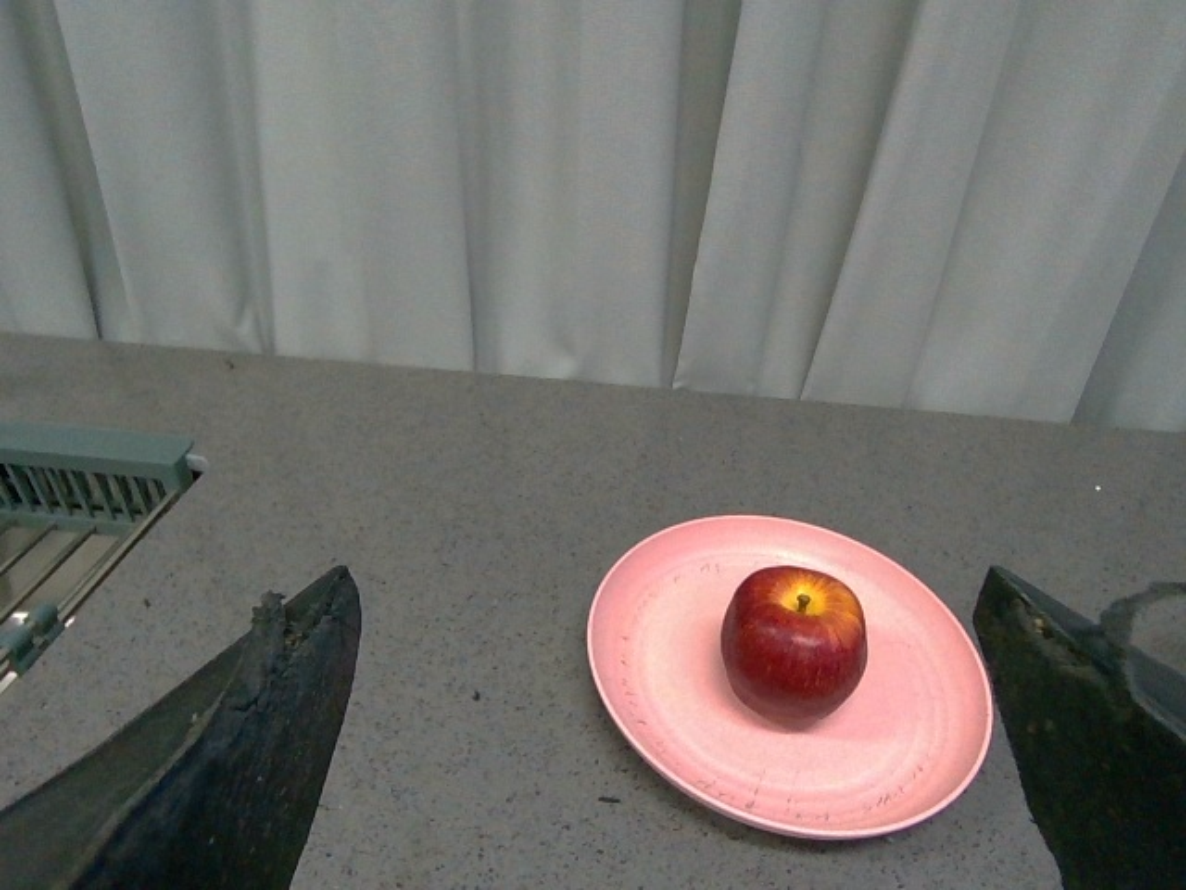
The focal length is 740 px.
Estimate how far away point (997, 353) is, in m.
0.692
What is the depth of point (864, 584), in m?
0.492
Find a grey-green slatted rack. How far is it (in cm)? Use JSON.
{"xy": [84, 490], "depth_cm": 60.7}
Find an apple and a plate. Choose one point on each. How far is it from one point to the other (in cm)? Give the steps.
Apple: pixel (792, 629), depth ≈ 37.5 cm
Plate: pixel (899, 750), depth ≈ 39.8 cm
Gap across the image ≈ 9.7 cm
Depth gap = 39.8 - 37.5 = 2.3 cm
Straight-line distance = √(gap across the image² + depth gap²) = √(9.7² + 2.3²) = 10.0 cm
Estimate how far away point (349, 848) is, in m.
0.344
